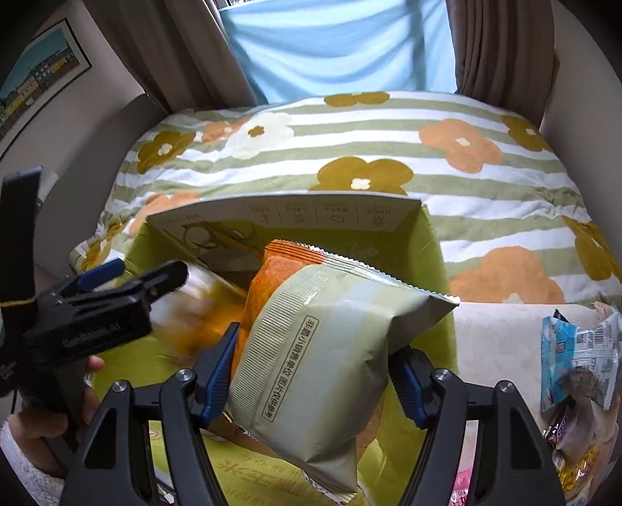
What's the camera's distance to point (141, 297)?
106 mm
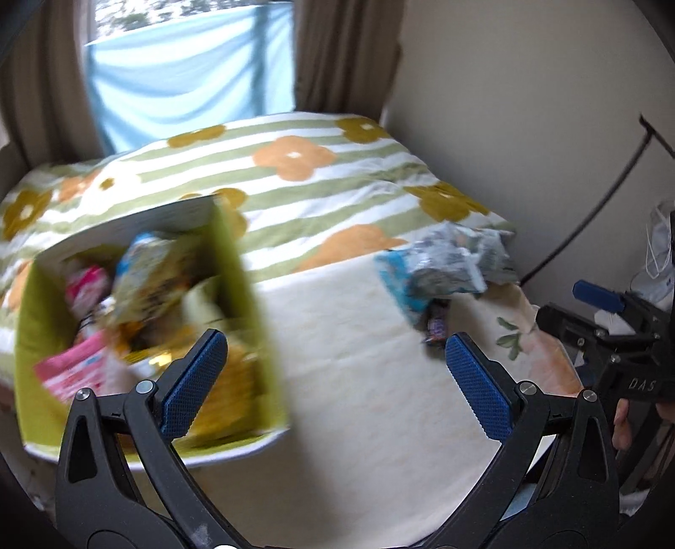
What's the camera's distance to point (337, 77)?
1096 mm
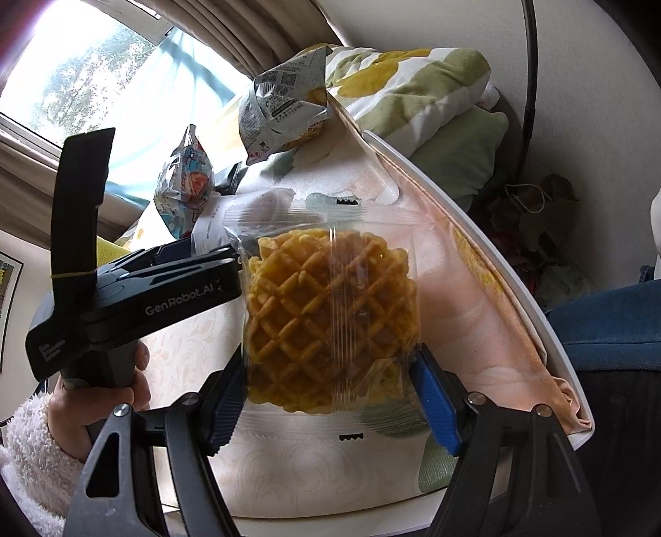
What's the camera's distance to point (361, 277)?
100 mm
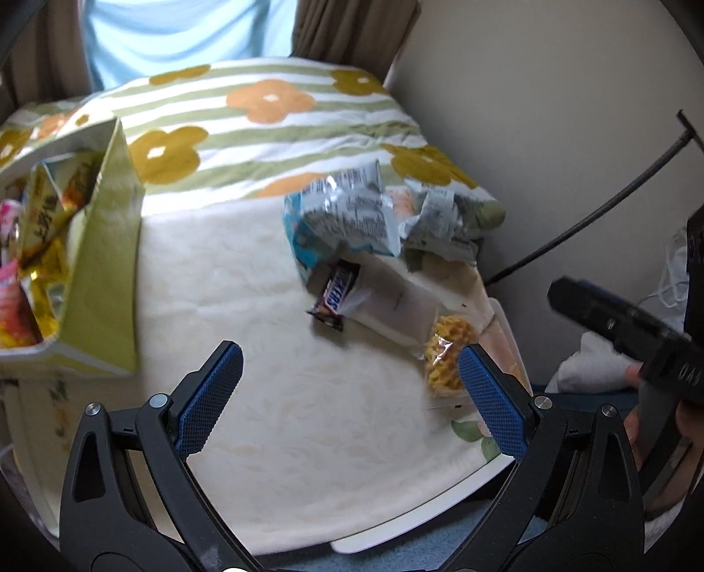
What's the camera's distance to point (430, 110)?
945 mm
